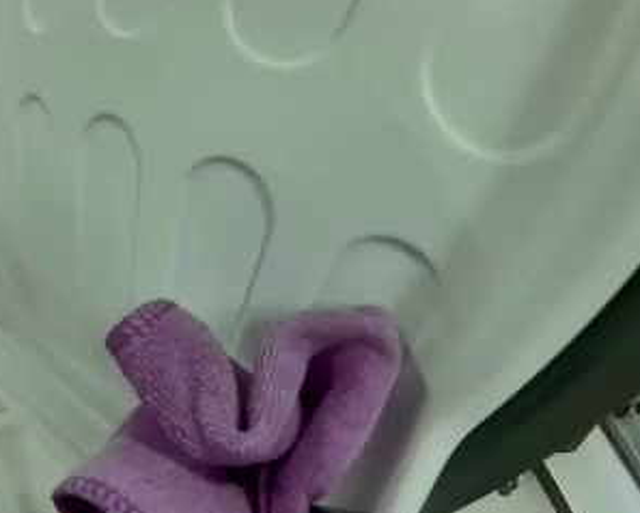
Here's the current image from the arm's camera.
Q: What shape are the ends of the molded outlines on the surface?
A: They are rounded, like arcs.
Q: ok so the surface at (31, 102) and the surface at (524, 238), which one is further away from the camera in this shot
A: surface at (31, 102)
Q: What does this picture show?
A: A folded, bunched-up purple cloth is against a pale, smooth panel with molded outlines.
Q: The cloth seen at (251, 427) — depth? (Unit: cm)
A: 7.9
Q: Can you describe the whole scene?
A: A bunched purple cloth with stitched edges sits in front of a pale, whitish-green molded surface. The surface has several rounded outlines formed into it. A dark edge and some thin dark parts can be seen at the lower right.
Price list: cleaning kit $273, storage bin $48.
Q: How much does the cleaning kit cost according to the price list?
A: It costs $273.
